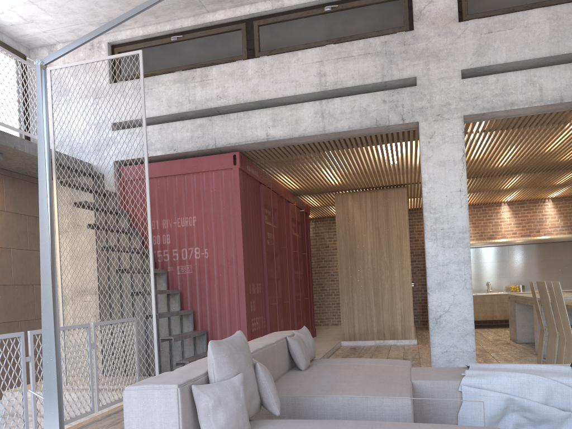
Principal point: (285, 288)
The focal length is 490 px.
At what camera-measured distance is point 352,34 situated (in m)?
6.39

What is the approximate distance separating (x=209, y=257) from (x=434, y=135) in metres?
3.38

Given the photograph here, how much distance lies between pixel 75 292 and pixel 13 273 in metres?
0.90

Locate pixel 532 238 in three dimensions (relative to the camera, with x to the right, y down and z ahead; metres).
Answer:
(6.26, -1.26, 12.43)

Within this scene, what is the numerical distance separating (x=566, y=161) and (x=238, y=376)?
8.30m

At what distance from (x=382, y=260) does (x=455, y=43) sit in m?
4.75

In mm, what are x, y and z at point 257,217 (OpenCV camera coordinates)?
(-446, -1106, 7602)

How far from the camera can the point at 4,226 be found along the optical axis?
6.63 metres

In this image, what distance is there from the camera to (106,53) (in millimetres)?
7175

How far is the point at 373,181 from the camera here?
9565 millimetres

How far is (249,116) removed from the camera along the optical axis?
6.64 metres

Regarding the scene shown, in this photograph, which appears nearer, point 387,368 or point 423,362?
point 387,368

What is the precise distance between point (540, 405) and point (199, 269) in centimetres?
469

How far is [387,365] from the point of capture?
4800 millimetres

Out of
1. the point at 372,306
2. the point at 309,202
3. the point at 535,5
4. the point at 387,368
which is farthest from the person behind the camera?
the point at 309,202

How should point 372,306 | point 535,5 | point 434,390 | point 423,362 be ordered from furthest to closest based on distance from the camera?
point 372,306
point 423,362
point 535,5
point 434,390

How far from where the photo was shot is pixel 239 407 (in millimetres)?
2736

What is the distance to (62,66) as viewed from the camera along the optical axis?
6204 millimetres

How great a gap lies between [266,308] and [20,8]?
5.29 m

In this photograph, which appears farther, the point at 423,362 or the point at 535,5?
the point at 423,362

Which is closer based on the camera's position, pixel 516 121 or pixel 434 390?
pixel 434 390

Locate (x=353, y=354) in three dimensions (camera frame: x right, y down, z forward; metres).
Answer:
(1.23, 1.21, 8.86)

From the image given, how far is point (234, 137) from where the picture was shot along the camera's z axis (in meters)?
6.70
